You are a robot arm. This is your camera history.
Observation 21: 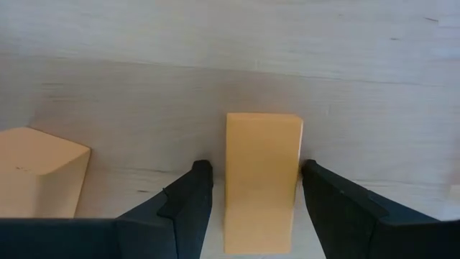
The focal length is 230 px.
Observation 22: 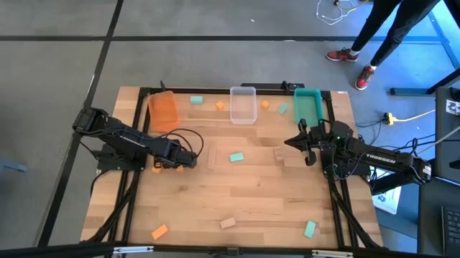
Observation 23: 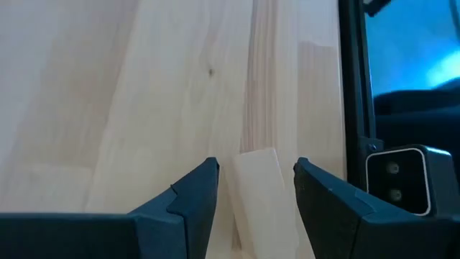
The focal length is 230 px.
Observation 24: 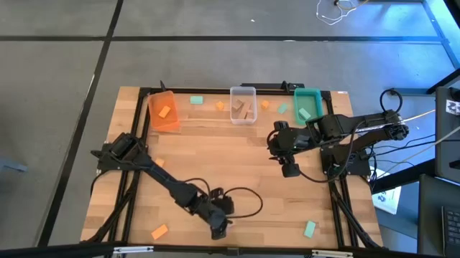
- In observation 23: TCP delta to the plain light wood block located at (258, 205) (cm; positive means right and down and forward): 0.6, 3.4, 2.0
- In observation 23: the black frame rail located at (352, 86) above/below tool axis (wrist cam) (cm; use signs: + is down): -2.1
